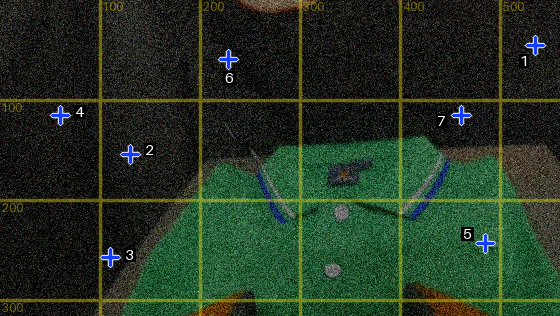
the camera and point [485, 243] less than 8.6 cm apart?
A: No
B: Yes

A

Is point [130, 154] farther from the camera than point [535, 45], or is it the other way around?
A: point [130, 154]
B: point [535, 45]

A

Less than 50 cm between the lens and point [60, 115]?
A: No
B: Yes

A

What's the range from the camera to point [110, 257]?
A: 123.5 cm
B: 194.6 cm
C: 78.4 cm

C

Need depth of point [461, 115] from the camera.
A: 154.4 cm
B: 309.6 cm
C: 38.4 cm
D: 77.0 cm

D

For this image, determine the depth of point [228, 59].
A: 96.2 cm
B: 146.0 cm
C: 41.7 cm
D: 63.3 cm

A

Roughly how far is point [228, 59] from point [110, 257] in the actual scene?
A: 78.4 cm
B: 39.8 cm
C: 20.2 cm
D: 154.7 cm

A

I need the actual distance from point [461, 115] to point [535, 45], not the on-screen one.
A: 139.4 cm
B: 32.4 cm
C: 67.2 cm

B

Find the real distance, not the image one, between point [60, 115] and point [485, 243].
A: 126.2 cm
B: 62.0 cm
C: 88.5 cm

C

